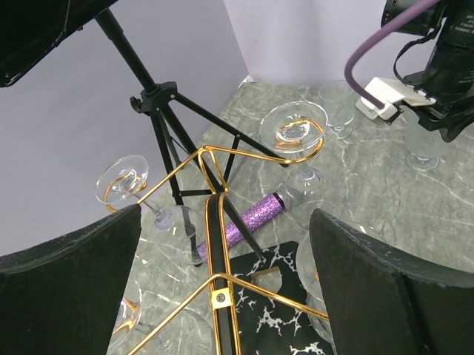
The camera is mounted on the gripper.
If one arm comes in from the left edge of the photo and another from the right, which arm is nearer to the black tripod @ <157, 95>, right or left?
left
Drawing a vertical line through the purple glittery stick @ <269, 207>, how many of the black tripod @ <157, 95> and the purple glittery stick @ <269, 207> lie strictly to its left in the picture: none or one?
one
